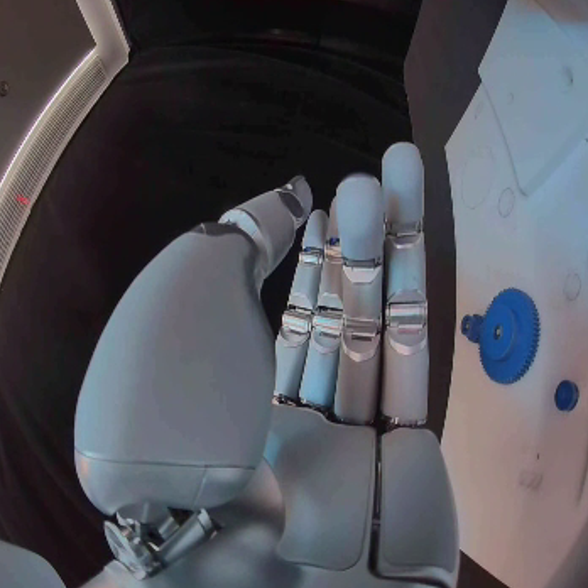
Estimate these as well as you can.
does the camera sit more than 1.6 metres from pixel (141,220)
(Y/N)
N
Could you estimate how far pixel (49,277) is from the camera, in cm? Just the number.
57.9
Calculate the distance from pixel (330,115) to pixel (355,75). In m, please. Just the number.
0.275
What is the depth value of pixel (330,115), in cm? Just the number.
76.0
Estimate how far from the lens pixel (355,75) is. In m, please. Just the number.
0.819
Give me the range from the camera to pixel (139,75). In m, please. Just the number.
0.826
